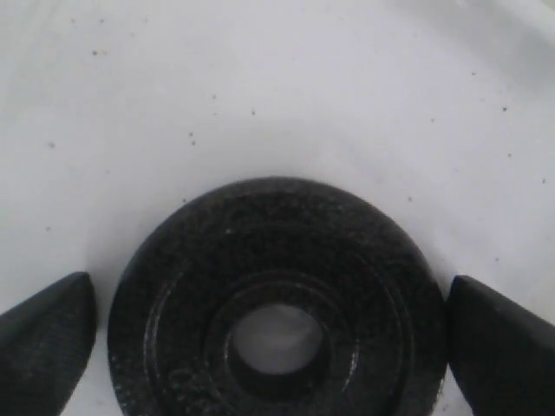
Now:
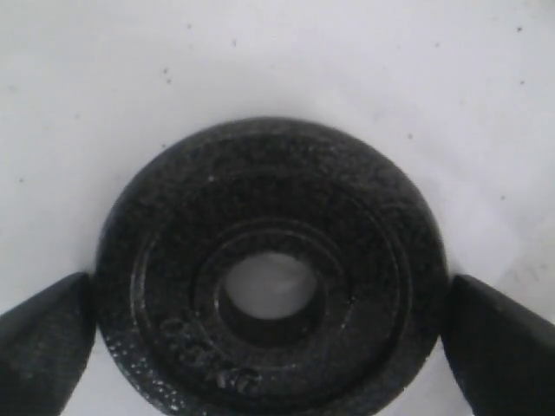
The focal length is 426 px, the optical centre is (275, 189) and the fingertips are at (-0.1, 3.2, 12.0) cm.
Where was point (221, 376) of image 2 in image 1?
out of view
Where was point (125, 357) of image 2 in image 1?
[133, 407]
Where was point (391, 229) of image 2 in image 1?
[394, 285]
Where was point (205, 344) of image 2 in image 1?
[211, 396]
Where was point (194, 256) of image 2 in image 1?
[207, 305]
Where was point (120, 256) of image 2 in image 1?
[137, 304]
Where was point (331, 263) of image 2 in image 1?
[337, 317]
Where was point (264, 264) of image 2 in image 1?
[273, 316]
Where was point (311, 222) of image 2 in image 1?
[319, 276]
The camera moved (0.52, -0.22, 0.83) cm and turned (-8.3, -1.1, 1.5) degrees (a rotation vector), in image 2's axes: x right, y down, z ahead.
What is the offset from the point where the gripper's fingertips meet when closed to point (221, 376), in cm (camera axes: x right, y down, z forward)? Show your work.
Match in image 1: out of view, so can't triangulate
Depth ≈ 11.5 cm
Right of the camera = (x - centre x) · depth / focal length = (221 - 275) · 11.5 / 426 = -1.5 cm
Down from the camera = (y - centre y) · depth / focal length = (376 - 189) · 11.5 / 426 = 5.0 cm
From the fingertips = (right, down, depth) - fingertips = (-1.5, 5.0, 11.5) - (-0.1, 3.2, 12.0) = (-1.4, 1.8, -0.5) cm
Is that point where the fingertips would close? maybe
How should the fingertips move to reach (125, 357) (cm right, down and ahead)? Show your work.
Match in image 1: (133, 407)
Lens distortion: small
Without the rotation = (133, 407) rotated by (8.3, 1.1, -1.5) degrees = (155, 336)
Parallax in x = 155 - 125 = 30 px
Pixels from centre = 155 - 275 = -120 px
Depth = (focal length · move right - pixels from centre · move ahead) / parallax = (426 · 0.52 - (-120) · 0.83) / 30 = (221.52 - (-99.6)) / 30 = 321.12 / 30 = 10.7 cm
Right of the camera = (x - centre x) · depth / focal length = (125 - 275) · 10.7 / 426 = -3.8 cm
Down from the camera = (y - centre y) · depth / focal length = (357 - 189) · 10.7 / 426 = 4.2 cm
From the fingertips = (right, down, depth) - fingertips = (-3.8, 4.2, 10.7) - (-0.1, 3.2, 12.0) = (-3.7, 1.0, -1.3) cm
Is that point where the fingertips would close? maybe
